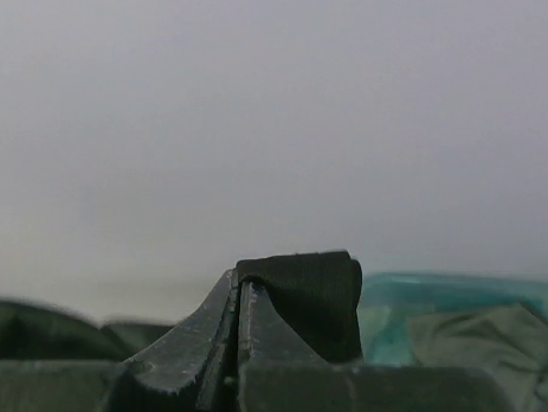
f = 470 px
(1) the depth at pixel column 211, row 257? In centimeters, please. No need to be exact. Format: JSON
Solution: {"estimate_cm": 64}
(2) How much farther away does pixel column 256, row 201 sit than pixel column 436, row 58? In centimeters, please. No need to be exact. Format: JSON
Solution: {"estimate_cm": 16}
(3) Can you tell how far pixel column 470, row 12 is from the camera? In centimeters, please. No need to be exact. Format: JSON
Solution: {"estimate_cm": 35}
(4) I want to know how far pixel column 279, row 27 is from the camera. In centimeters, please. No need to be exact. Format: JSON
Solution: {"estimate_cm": 37}
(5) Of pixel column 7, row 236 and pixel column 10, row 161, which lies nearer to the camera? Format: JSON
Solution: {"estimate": "pixel column 10, row 161"}
